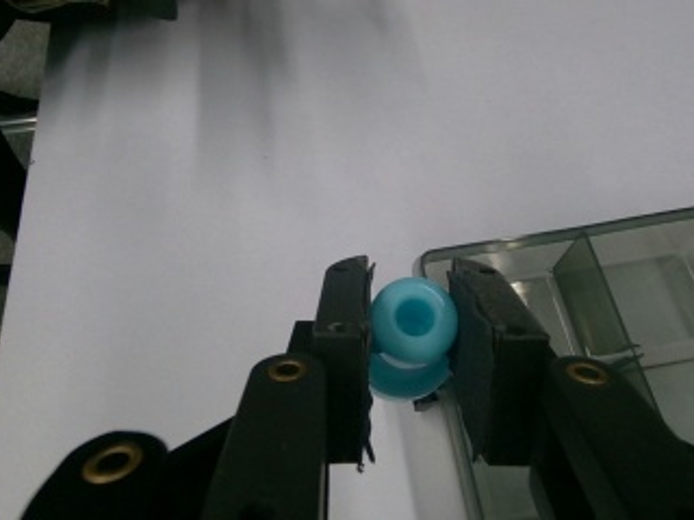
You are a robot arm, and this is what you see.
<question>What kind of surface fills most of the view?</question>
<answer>A plain white tabletop or sheet</answer>
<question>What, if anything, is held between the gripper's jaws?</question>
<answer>The gripper is holding a small light-blue spool-shaped piece with a hole in its end.</answer>
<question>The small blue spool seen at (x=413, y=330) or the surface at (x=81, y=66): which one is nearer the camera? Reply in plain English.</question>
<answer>Of the small blue spool seen at (x=413, y=330) and the surface at (x=81, y=66), the lower depth value goes to the small blue spool seen at (x=413, y=330).</answer>
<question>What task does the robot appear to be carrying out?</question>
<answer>Picking and placing a small part</answer>
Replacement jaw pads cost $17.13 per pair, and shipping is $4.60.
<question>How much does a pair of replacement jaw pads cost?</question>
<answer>$17.13</answer>
